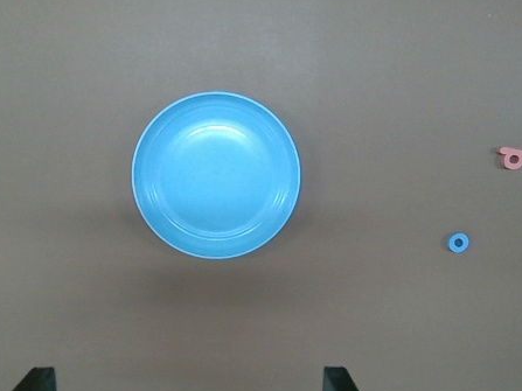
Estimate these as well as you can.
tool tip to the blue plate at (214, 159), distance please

Around 397 mm to the blue plate at (214, 159).

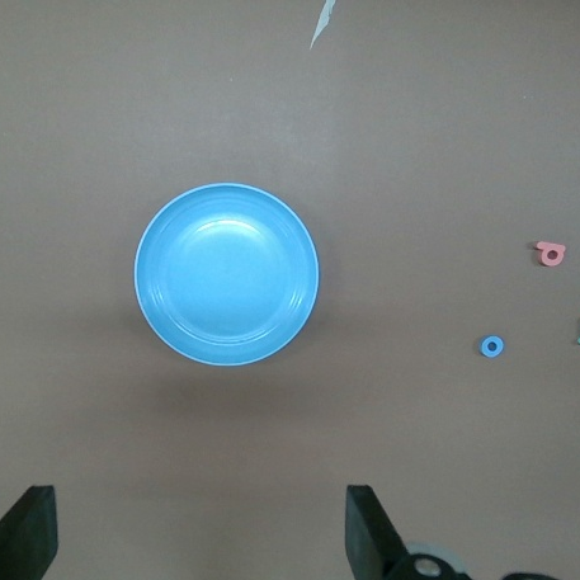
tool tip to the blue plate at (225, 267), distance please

Around 393 mm to the blue plate at (225, 267).

